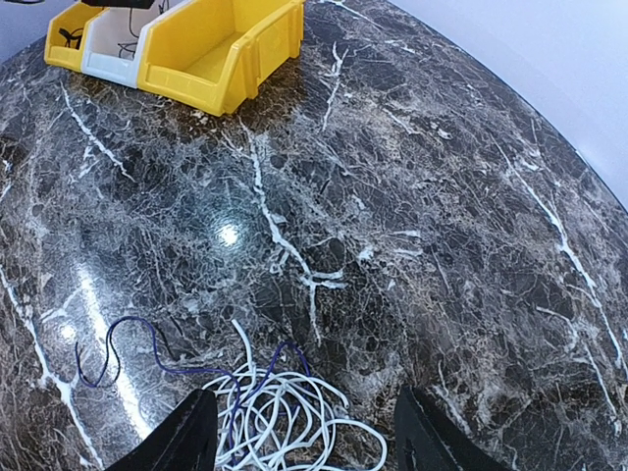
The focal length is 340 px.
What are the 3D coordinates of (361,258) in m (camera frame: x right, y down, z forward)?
(0.044, 0.017, 0.256)

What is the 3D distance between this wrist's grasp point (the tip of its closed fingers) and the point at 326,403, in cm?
12.9

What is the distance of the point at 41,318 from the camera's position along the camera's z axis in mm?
224

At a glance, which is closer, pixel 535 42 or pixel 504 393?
pixel 504 393

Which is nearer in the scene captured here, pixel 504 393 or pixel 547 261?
pixel 504 393

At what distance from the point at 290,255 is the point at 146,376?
14.3cm

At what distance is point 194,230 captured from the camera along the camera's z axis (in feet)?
0.867

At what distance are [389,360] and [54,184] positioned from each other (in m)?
0.360

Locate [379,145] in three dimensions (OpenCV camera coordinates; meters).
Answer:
(0.071, -0.086, 0.306)

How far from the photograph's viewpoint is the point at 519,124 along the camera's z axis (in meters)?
0.333

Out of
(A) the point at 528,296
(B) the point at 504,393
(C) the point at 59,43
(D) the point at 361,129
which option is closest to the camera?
(B) the point at 504,393

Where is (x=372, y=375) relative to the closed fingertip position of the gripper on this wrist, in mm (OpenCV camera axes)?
(46, 44, 123)

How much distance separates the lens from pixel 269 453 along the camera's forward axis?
191mm

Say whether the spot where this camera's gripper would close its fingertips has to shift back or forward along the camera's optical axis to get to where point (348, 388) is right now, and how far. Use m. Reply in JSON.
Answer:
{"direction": "forward", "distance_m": 0.119}

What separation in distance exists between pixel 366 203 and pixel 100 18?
1.294ft

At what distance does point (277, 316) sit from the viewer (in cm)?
23.5

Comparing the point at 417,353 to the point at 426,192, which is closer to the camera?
the point at 417,353

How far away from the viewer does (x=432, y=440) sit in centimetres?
6.4

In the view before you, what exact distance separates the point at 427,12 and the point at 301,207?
437 millimetres

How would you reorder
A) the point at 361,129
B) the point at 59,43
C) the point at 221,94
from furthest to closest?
the point at 59,43
the point at 361,129
the point at 221,94

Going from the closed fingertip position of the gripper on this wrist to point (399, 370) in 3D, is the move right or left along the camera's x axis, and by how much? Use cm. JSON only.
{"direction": "right", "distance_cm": 6.7}

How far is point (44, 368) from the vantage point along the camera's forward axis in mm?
206

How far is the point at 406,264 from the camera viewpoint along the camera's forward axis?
0.832 feet

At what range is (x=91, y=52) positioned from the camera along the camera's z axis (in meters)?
0.320

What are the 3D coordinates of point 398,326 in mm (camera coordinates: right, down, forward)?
(68, 65, 232)

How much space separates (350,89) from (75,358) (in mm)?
371

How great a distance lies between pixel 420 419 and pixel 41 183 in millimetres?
395
